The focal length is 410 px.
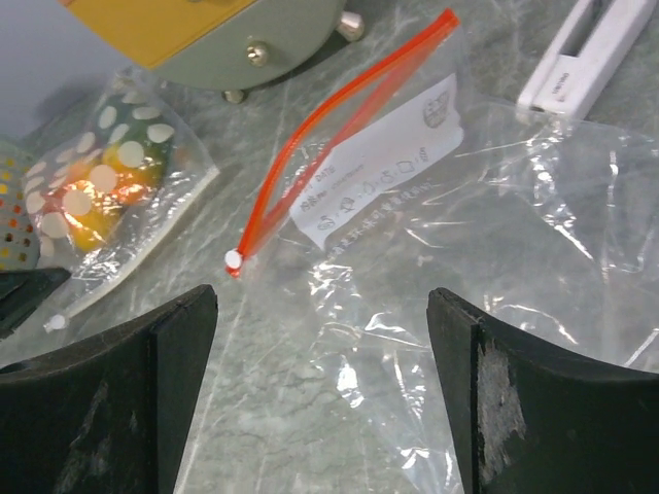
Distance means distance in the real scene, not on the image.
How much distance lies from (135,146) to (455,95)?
0.353 metres

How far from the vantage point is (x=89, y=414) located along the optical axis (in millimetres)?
73

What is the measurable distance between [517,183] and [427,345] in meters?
0.125

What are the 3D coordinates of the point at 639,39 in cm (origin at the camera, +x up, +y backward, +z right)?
(13.2, -25.9, 19.5)

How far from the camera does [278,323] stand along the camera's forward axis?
34.1 centimetres

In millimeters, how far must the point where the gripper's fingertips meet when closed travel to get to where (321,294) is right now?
179

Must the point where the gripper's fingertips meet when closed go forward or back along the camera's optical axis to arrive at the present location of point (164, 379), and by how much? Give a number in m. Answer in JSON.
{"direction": "back", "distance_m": 0.046}

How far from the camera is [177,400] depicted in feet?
0.369

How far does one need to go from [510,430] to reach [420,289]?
0.207m

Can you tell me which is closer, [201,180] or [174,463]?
[174,463]

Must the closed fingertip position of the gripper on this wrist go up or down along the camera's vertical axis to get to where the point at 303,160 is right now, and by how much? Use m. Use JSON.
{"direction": "up", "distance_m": 0.073}

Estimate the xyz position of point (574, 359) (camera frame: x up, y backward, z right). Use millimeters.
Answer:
(-23, -79, 47)

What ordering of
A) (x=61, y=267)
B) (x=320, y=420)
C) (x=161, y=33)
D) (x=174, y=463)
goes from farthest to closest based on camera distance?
(x=61, y=267)
(x=161, y=33)
(x=320, y=420)
(x=174, y=463)

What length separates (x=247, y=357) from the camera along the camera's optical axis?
0.346 meters

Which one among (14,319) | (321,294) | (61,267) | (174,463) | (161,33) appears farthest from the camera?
(61,267)

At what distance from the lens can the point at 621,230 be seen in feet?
0.764

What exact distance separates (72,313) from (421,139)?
472 millimetres

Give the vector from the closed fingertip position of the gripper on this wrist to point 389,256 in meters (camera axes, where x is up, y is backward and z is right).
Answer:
(0.007, -0.156, 0.043)

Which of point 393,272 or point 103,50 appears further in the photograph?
point 103,50

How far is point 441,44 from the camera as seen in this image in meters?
0.257

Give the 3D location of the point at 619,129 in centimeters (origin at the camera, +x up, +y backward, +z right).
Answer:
(7.2, -24.9, 17.6)

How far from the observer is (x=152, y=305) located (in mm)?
434

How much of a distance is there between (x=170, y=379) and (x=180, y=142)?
1.317ft

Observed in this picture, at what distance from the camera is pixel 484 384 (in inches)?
3.69

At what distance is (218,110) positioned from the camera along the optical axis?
479 millimetres

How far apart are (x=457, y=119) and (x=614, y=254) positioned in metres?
0.133

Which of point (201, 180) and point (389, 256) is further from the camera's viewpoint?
point (201, 180)
